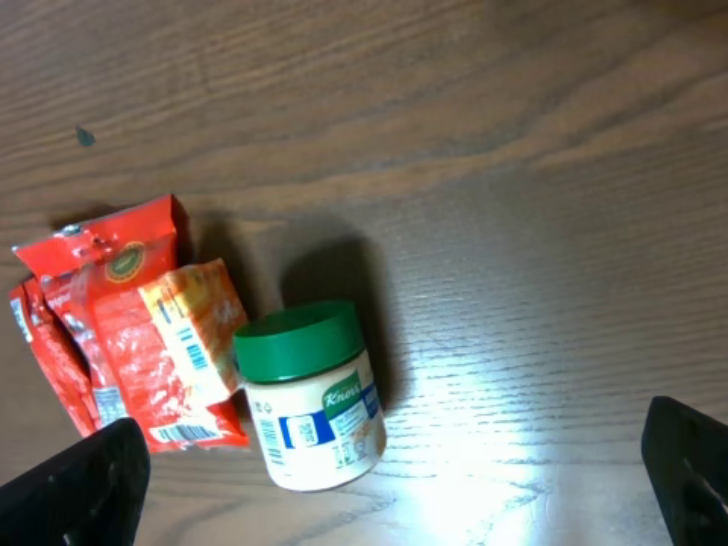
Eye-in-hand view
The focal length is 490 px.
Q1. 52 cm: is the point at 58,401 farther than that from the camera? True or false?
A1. false

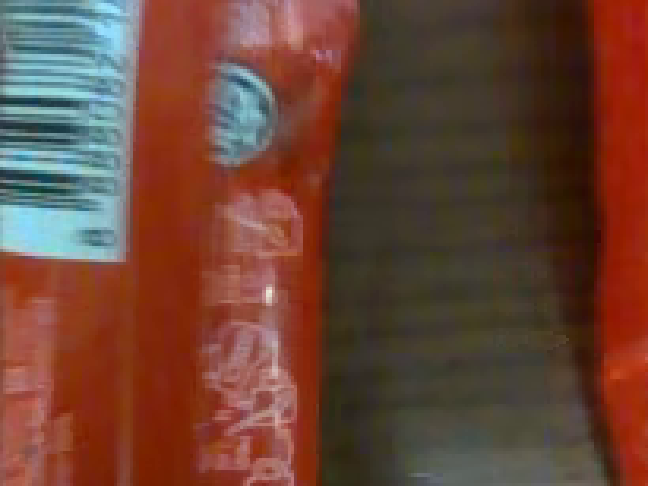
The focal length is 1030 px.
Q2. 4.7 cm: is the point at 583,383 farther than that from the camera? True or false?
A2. true

